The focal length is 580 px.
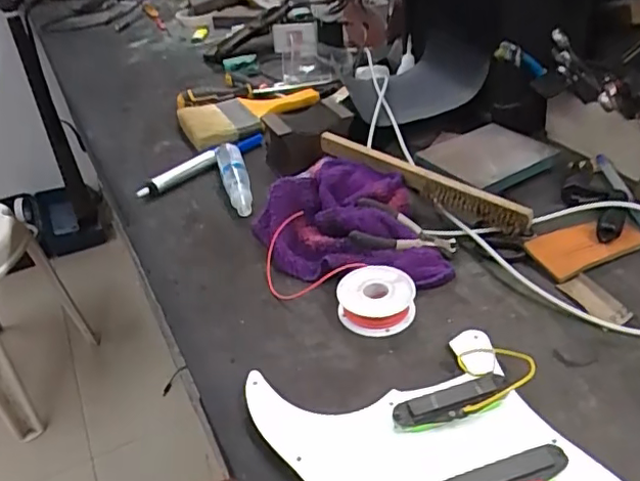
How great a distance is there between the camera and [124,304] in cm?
164.5

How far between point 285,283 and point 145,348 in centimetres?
118.1

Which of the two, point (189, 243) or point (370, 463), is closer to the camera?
point (370, 463)

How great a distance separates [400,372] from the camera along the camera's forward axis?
0.42 meters

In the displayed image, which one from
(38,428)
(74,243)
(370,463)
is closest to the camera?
(370,463)

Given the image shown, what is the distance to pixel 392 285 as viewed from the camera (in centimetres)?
47.6

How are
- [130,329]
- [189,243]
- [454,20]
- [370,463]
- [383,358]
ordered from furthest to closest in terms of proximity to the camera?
[130,329], [454,20], [189,243], [383,358], [370,463]

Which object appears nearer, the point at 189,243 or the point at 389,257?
the point at 389,257

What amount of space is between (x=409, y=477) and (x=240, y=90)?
648 millimetres

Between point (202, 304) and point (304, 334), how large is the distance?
0.322 feet

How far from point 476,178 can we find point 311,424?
322mm

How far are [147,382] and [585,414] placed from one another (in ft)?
4.19

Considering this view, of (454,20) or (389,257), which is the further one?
(454,20)

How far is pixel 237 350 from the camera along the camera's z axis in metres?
0.45

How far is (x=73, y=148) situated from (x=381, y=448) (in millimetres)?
1593

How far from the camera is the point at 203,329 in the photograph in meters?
0.47

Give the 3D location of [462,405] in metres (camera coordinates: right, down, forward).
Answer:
(0.091, 0.106, 0.374)

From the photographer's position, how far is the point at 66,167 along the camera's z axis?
73.13 inches

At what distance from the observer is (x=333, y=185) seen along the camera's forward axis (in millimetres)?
588

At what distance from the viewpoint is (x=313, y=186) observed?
61.9 cm

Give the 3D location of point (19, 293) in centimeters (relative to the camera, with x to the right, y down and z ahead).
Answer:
(-80.1, 14.1, 155.9)

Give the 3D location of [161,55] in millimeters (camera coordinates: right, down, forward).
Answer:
(-289, -336, 1062)

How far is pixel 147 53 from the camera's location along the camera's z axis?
3.657ft
